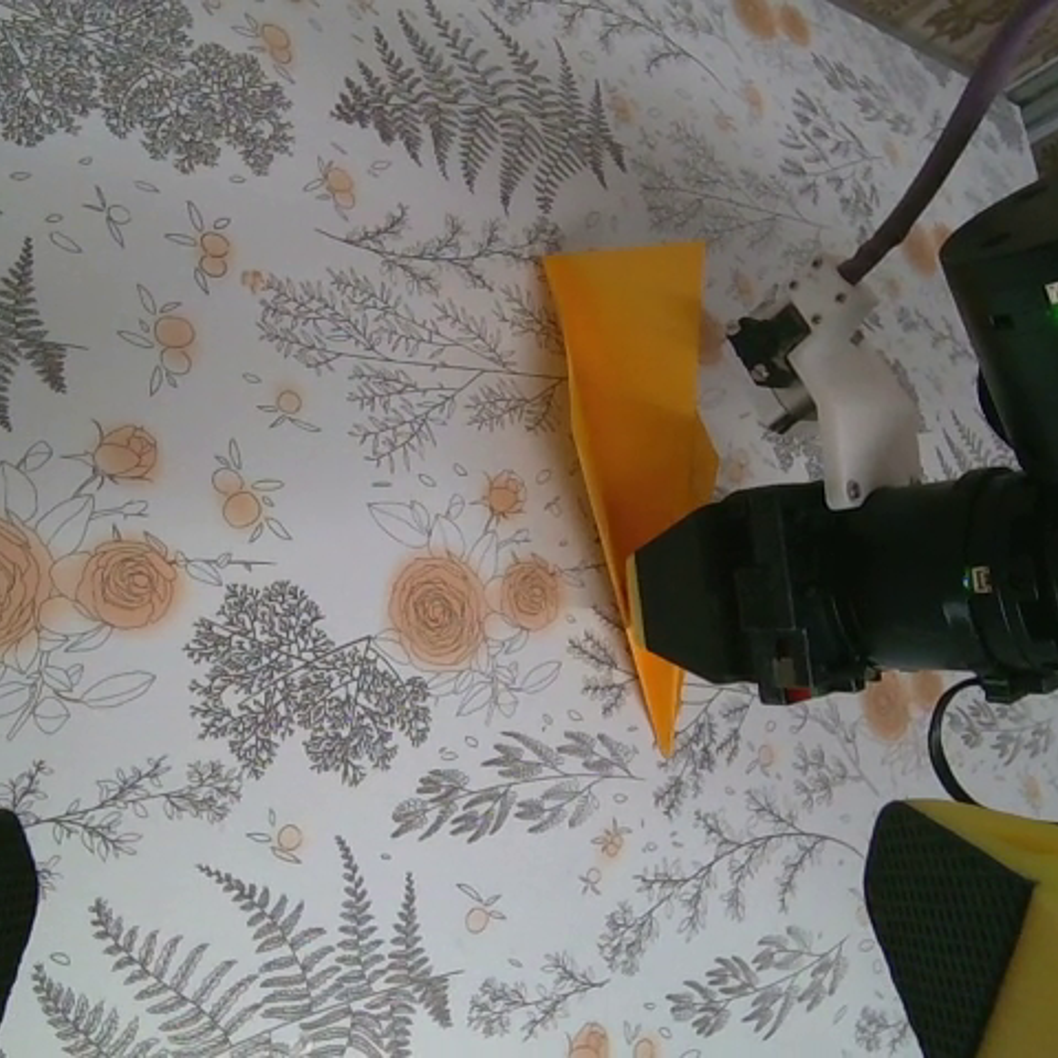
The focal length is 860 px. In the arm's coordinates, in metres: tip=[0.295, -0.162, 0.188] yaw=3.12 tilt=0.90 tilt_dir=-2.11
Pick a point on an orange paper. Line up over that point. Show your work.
Orange paper: at (627, 303)
Spot straight below the gripper: (114, 814)
Gap right in the picture ≈ 0.187 m
Gap up in the picture ≈ 0.202 m
Picture right, in the arm's axes = (cos(yaw), sin(yaw)) = (cos(3.12), sin(3.12)) = (-1.000, 0.022)
Picture up, in the arm's axes = (-sin(yaw), cos(yaw)) = (-0.022, -1.000)
Move = gap right × picture right + gap up × picture up = 0.187 × (-1.000, 0.022) + 0.202 × (-0.022, -1.000) = (-0.191, -0.198) m
Goal = tip + move = (0.295, -0.162) + (-0.191, -0.198) = (0.104, -0.360) m
Distance to move = √((-0.191)² + (-0.198)²) = 0.275 m
Already lined up (within 0.02 m)? 0.275 ≥ 0.02, so no
